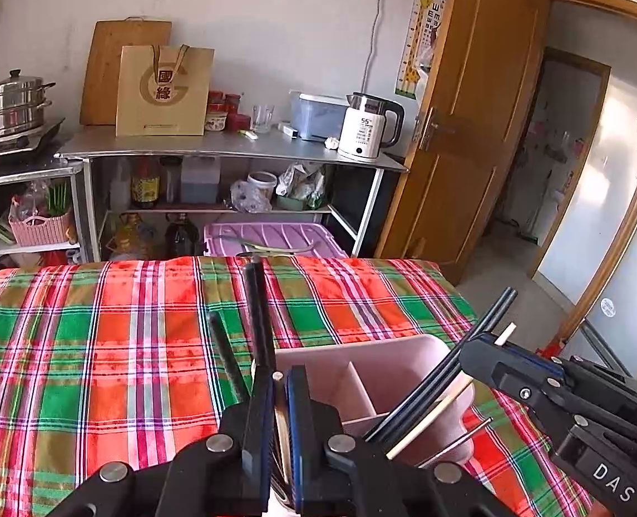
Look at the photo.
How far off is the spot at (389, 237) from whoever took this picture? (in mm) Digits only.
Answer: 1477
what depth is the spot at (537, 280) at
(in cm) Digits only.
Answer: 254.1
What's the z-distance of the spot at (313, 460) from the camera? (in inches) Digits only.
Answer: 2.8
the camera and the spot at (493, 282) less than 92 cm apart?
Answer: No.
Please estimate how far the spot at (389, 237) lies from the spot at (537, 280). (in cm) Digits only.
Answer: 194.8
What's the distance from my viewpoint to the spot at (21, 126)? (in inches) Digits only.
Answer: 29.0
